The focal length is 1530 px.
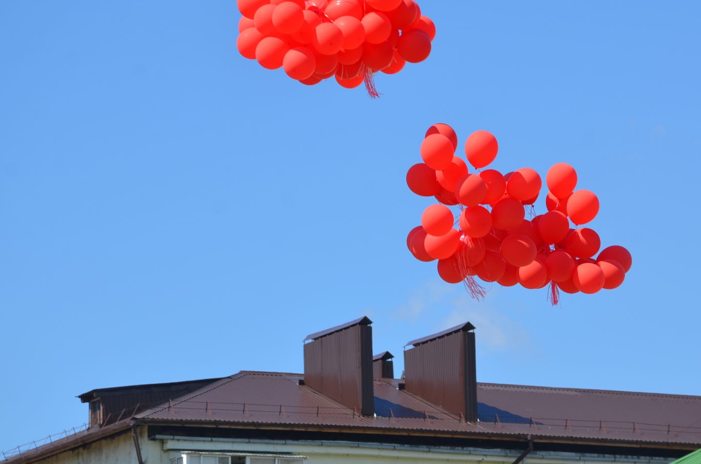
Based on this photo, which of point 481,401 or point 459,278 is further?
point 481,401

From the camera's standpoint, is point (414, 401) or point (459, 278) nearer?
point (459, 278)

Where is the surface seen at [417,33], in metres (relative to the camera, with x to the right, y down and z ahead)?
(0.78, -2.30, 17.76)

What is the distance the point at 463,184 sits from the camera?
704 inches

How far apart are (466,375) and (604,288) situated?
1634cm

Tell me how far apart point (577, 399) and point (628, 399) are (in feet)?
5.63

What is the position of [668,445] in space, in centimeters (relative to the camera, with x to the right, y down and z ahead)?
(735, 494, 3536)

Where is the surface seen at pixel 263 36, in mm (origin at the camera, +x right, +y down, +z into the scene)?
(-999, -2239, 17555)

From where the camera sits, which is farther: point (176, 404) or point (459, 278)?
point (176, 404)

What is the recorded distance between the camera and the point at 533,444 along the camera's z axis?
33.9m

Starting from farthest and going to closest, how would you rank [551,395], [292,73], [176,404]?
[551,395] > [176,404] > [292,73]

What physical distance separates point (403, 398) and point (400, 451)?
291 cm

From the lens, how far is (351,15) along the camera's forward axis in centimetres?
1715

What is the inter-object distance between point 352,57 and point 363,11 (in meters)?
0.55

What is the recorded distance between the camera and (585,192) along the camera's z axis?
1879 centimetres

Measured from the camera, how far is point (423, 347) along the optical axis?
36.2 m

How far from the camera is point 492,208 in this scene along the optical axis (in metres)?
18.2

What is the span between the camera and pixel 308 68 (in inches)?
672

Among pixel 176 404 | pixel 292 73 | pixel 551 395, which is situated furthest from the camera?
pixel 551 395

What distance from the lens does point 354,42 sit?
16984mm

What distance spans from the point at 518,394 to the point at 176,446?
10301 millimetres

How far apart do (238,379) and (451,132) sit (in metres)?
17.1

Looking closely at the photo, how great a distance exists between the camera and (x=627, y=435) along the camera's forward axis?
117ft
